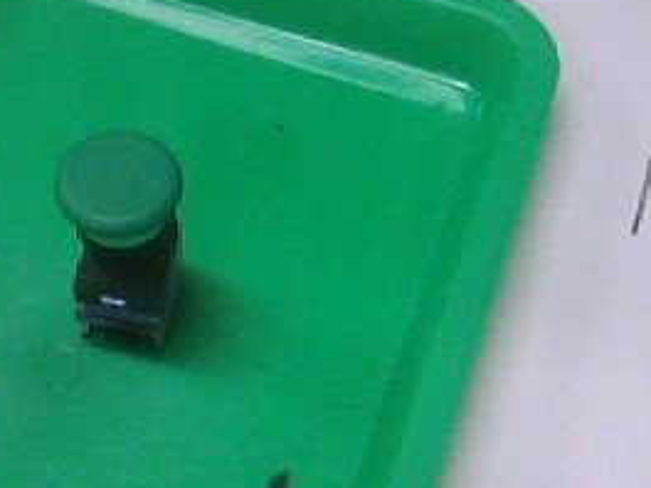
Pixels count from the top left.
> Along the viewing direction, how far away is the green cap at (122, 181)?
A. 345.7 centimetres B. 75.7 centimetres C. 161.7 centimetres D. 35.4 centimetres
D
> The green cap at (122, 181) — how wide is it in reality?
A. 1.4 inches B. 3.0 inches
A
